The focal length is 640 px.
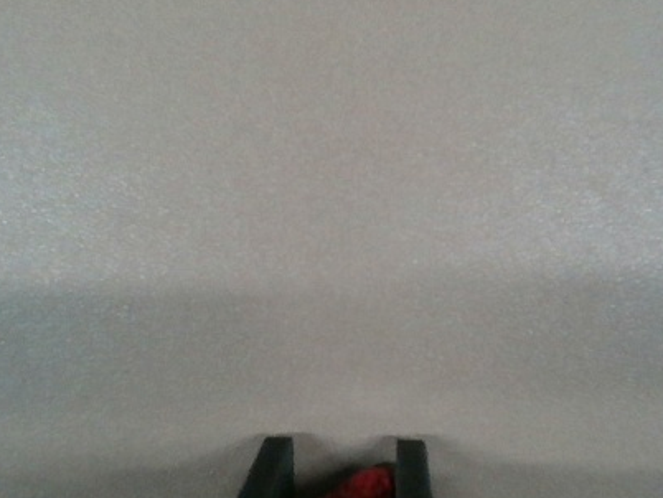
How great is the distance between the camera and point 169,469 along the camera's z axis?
0.520 feet

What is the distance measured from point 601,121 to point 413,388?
0.267 ft

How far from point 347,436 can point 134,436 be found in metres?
0.052

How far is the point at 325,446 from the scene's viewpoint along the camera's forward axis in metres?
0.157

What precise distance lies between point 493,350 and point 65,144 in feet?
0.384

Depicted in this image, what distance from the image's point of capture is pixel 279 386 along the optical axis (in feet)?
0.517

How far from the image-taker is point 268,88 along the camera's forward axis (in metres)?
0.160

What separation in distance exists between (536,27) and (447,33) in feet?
0.074

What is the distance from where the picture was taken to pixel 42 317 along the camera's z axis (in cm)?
16.2

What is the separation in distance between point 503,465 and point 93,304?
10.8 centimetres

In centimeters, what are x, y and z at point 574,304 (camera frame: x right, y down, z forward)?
(6.0, 1.4, 15.4)

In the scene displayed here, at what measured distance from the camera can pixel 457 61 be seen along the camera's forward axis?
15.8 cm

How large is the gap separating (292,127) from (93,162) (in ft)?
0.163

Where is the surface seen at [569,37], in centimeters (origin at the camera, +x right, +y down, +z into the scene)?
(6.0, -5.3, 15.6)

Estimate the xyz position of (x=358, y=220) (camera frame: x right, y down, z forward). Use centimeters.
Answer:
(0.7, -0.7, 15.8)

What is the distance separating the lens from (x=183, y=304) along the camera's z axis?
16.0cm

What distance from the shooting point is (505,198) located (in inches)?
6.14

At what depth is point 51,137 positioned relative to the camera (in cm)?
16.3
